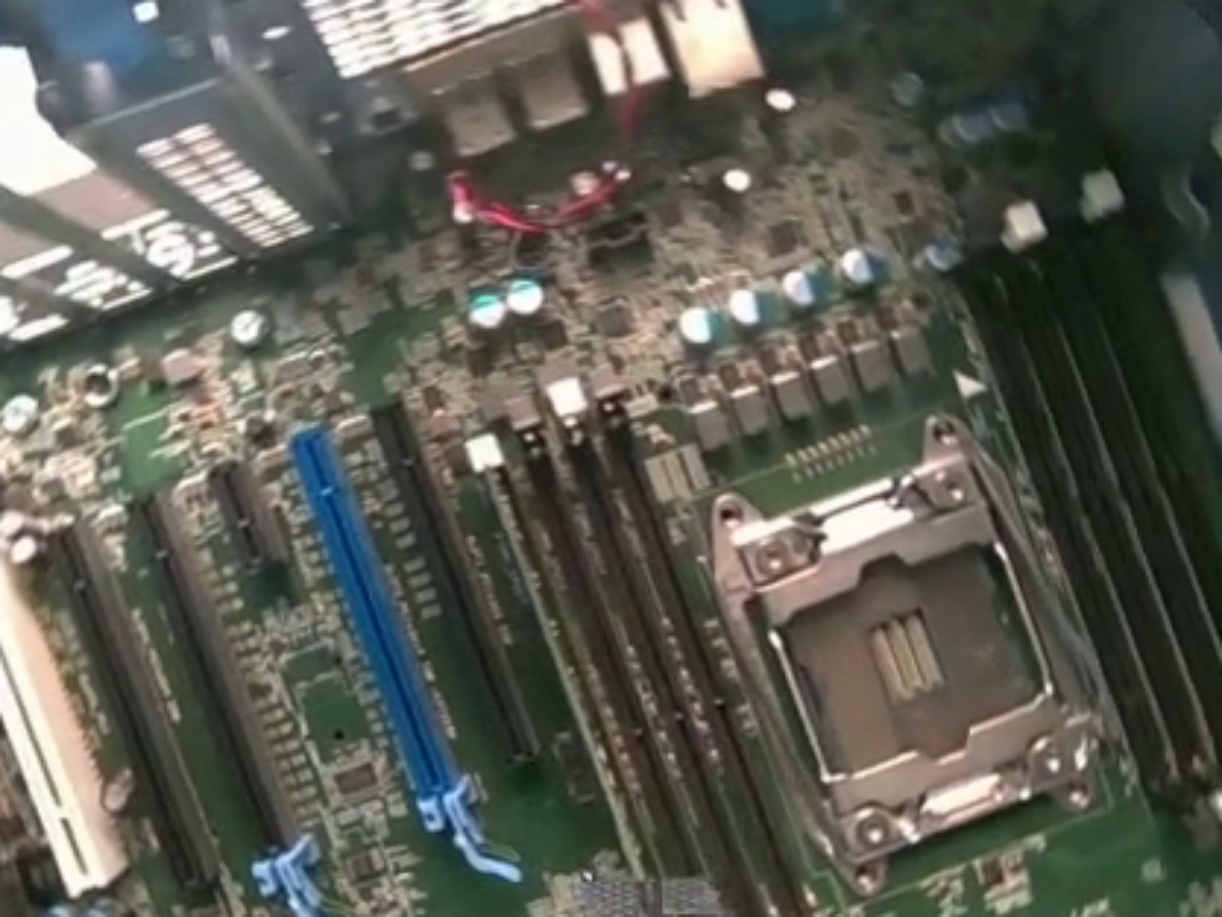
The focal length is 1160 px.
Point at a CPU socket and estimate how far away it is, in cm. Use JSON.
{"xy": [898, 634], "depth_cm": 28.1}
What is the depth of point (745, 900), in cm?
27.8
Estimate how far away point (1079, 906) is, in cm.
28.4
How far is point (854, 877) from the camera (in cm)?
28.1
